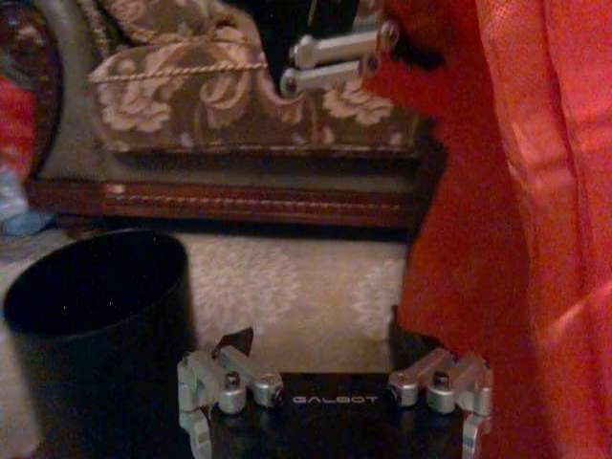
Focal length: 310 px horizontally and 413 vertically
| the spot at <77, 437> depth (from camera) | 356 mm |
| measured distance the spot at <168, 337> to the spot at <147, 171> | 715 mm |
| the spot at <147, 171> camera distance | 976 mm |
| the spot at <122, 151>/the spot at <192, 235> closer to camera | the spot at <122, 151> |
